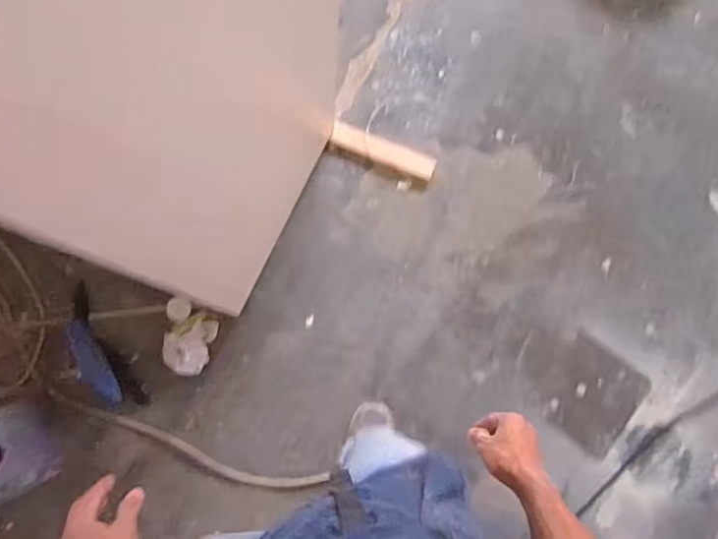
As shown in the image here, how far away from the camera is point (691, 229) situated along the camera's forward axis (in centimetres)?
153.0

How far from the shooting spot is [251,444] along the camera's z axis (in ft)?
4.528

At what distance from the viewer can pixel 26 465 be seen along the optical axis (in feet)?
4.105

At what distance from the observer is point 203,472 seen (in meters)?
1.365

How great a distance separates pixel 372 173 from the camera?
1.487m

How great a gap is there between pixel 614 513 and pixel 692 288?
0.588 metres

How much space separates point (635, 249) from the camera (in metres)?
1.495

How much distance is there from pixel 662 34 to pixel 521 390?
101.5 centimetres

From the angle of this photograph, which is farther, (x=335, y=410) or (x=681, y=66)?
(x=681, y=66)

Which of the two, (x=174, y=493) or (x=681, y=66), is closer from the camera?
(x=174, y=493)

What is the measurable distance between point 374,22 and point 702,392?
123.7 centimetres

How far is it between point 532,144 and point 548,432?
717 millimetres

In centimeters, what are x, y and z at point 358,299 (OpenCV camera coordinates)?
(-0.3, 7.4, 143.5)

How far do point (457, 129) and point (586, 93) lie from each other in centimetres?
35.5

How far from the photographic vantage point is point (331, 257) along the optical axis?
143.3cm

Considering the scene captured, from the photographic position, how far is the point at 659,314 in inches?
58.39

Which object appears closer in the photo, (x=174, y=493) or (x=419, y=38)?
(x=174, y=493)

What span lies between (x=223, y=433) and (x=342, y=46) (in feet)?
3.331

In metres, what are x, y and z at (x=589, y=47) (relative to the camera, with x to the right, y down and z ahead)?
(0.600, -0.578, 1.552)

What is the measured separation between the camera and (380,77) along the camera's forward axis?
151.3cm

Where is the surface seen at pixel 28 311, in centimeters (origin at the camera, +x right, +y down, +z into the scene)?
(-80.5, 10.2, 137.3)
